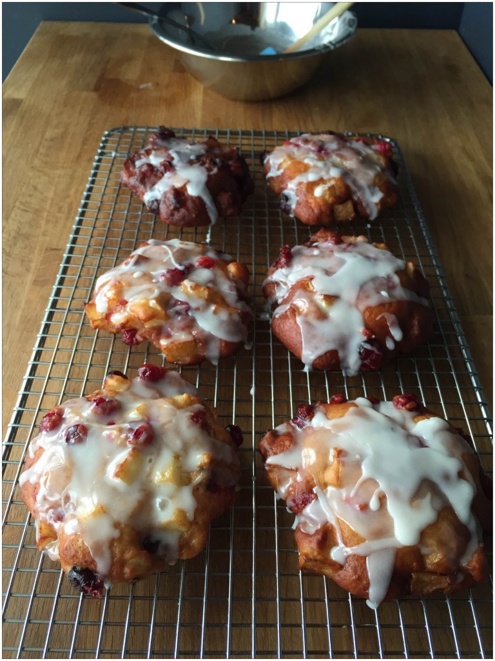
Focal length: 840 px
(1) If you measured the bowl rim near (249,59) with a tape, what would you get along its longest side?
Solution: 19 cm
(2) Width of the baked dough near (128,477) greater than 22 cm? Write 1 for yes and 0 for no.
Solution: 0
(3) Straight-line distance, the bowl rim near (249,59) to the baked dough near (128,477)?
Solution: 47 cm
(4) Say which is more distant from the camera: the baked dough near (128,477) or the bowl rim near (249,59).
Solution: The bowl rim
